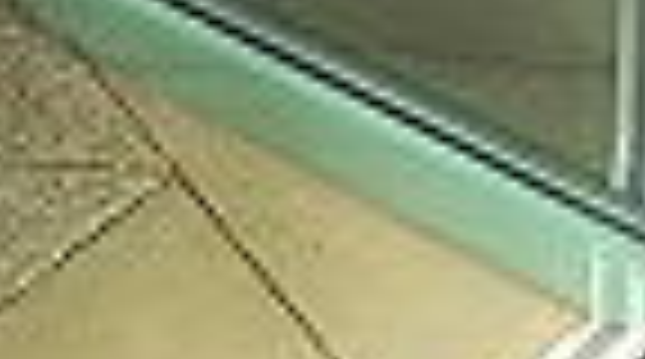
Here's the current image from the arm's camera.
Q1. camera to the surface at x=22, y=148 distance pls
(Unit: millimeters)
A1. 1151 millimeters

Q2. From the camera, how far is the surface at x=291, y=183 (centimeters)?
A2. 112.6 centimeters

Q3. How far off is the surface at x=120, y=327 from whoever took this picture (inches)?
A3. 42.9 inches

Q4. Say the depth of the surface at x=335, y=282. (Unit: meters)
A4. 1.085 meters

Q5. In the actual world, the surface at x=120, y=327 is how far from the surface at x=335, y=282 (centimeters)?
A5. 28.2 centimeters

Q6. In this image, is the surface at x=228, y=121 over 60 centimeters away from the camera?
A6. Yes

